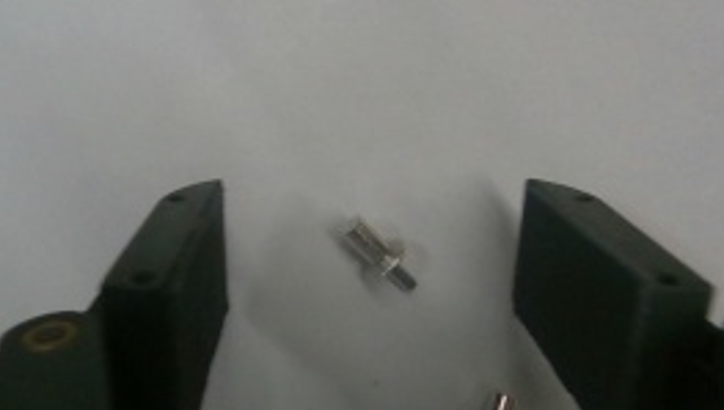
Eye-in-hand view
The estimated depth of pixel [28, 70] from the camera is 12.2 centimeters.
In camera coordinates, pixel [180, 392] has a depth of 6.8 centimeters.
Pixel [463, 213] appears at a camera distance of 11.6 centimeters.
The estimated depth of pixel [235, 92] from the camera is 12.1 centimeters.
